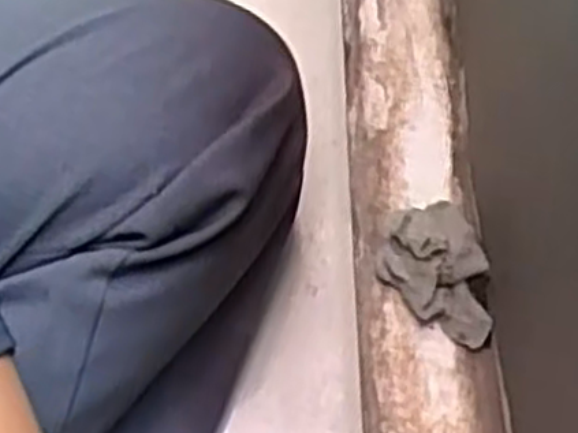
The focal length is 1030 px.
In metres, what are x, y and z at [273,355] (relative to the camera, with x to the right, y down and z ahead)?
(-0.008, 0.073, 0.546)

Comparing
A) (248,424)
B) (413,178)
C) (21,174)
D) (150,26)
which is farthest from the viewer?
(413,178)

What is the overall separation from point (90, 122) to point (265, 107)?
8.0 centimetres

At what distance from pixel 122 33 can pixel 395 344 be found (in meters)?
0.226

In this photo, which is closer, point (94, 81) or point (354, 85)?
point (94, 81)

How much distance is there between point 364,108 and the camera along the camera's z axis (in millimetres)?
632

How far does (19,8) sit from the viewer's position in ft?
1.557

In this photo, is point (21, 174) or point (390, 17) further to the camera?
point (390, 17)

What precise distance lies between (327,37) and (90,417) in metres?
0.299

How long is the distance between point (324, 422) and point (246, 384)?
0.047 meters

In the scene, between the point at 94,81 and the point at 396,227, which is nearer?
the point at 94,81

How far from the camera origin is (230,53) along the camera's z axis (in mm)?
469

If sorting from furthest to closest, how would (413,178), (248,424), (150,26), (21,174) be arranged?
(413,178)
(248,424)
(150,26)
(21,174)

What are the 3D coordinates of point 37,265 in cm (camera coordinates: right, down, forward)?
(-10.3, 2.0, 43.0)

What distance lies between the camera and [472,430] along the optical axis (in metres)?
0.540

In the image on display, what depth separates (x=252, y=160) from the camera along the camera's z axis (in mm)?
451

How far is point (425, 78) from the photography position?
2.107 ft

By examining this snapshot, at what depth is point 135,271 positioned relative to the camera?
0.435 metres

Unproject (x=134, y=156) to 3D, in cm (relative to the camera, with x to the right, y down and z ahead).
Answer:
(-6.4, -2.5, 43.0)

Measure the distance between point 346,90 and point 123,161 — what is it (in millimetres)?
236

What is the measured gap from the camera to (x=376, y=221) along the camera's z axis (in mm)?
590

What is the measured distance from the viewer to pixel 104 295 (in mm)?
432

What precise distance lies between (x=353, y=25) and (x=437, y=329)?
0.219 m
